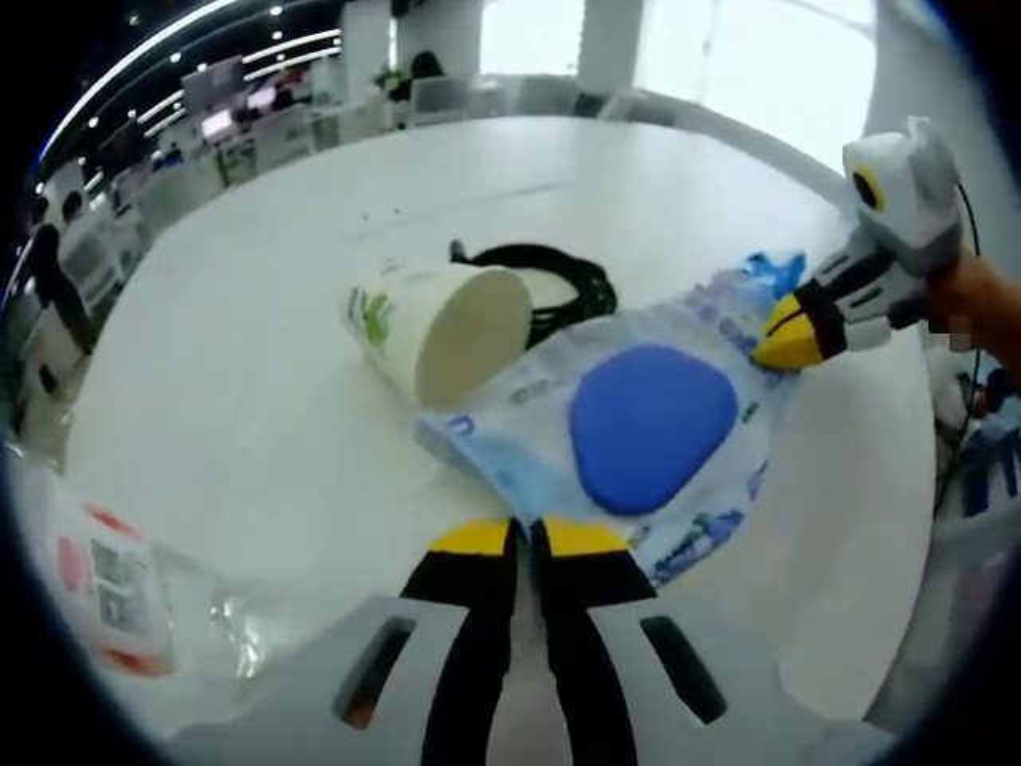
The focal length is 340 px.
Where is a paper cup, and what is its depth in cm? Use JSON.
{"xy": [437, 327], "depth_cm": 11.6}
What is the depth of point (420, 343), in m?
0.114
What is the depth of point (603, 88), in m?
2.001
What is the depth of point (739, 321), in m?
0.198
